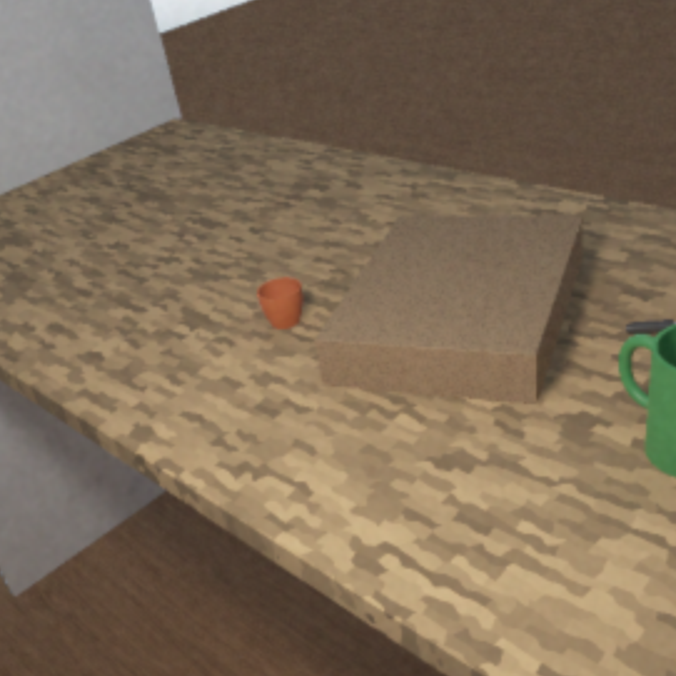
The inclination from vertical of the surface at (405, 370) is 0 deg.
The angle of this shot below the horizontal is 31 deg.
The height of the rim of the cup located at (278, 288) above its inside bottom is 3.1 cm.
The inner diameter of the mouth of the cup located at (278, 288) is 4.2 cm.
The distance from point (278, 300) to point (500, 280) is 21.7 cm.
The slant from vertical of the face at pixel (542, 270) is 90 deg.
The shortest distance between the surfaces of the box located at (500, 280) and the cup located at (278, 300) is 6.0 cm.
